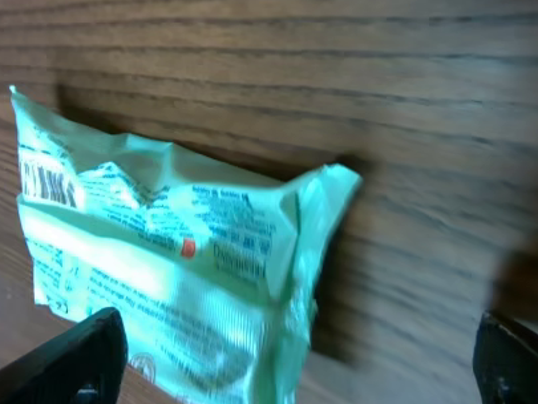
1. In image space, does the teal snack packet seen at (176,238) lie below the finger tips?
No.
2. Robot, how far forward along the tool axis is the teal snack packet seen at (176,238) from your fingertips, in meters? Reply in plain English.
Along where the gripper points, the separation between its tips and the teal snack packet seen at (176,238) is 0.025 m.
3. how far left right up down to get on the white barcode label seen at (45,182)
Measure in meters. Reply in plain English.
To center the white barcode label seen at (45,182) on the tool axis, the gripper moves 0.082 m to the left and 0.011 m up.
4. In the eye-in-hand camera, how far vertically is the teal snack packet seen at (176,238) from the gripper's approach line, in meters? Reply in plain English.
Seen from the wrist camera, the teal snack packet seen at (176,238) sits off the gripper axis vertically, at 0.008 m up.
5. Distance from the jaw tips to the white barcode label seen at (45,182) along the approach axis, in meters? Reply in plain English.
The approach-axis offset between the TCP and the white barcode label seen at (45,182) is 0.053 m.
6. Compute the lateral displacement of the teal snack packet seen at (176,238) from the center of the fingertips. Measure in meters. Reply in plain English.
Centering the tool tip on the teal snack packet seen at (176,238) calls for a sideways translation of 0.032 m to the left.
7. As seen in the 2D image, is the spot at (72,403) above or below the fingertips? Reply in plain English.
The spot at (72,403) appears below the fingertips in the 2D image.
